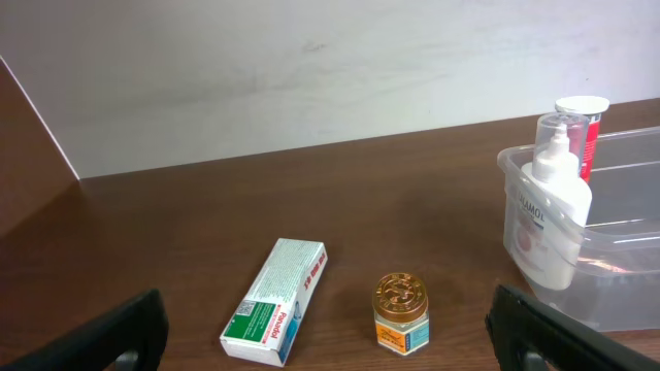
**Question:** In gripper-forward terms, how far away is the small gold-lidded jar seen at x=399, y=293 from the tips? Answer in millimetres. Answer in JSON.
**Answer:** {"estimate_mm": 112}

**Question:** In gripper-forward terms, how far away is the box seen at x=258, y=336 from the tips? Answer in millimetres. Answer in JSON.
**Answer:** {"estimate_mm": 105}

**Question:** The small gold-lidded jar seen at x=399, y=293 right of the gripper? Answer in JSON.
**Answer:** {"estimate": true}

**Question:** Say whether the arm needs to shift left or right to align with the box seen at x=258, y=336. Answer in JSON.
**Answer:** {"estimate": "left"}

